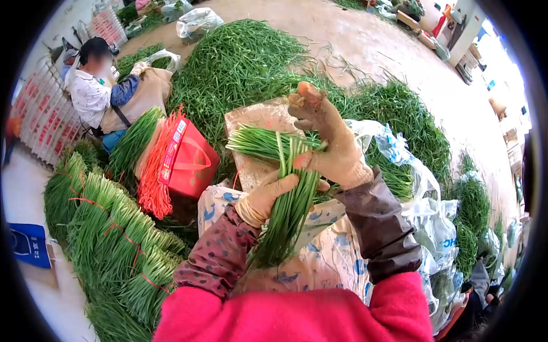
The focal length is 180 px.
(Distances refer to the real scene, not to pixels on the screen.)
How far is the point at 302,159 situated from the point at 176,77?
1509 millimetres

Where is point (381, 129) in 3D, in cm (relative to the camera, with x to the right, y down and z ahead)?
(63.9, -24.6, 82.5)

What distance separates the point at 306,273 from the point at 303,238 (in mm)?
234

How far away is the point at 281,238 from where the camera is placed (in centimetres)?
33.2

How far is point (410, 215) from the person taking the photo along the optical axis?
740mm

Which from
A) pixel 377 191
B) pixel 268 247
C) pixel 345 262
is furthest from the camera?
pixel 345 262

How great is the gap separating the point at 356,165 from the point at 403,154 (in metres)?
0.825

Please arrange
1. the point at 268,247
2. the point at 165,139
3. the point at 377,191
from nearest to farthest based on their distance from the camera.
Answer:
the point at 377,191
the point at 268,247
the point at 165,139

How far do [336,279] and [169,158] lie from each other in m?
0.647

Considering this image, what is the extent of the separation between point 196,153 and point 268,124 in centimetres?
35.5

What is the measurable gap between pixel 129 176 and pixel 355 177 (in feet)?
3.274

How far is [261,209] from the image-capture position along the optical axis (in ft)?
0.989

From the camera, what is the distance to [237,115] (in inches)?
31.10

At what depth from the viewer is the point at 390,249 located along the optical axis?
0.216 m

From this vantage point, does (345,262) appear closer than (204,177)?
Yes

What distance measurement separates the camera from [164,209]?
53.9cm

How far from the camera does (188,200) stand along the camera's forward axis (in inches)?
38.19

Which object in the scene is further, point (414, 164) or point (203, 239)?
point (414, 164)

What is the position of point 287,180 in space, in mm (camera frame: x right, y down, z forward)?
(28, 12, 266)

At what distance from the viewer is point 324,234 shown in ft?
1.453

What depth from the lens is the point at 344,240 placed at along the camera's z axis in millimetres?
442

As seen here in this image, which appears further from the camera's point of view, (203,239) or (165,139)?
(165,139)

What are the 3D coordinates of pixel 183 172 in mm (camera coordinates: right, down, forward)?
(-355, -1, 670)
